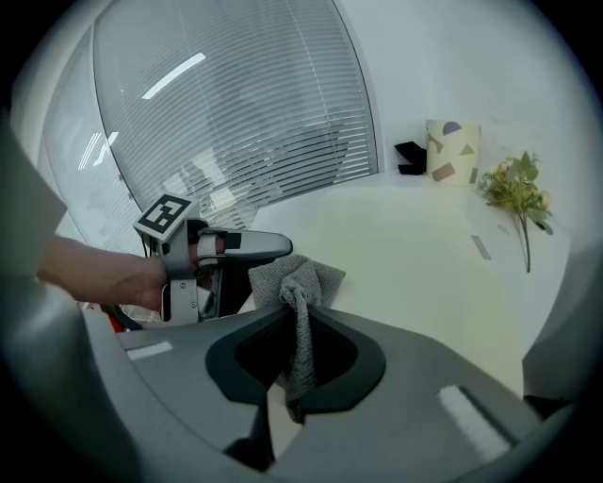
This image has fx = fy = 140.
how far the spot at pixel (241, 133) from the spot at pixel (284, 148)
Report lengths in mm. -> 159
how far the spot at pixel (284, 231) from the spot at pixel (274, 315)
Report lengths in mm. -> 264
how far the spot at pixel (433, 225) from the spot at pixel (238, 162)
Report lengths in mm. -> 601
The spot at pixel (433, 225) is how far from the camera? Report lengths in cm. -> 20.7
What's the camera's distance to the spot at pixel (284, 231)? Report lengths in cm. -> 33.9
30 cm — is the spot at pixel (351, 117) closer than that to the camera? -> No
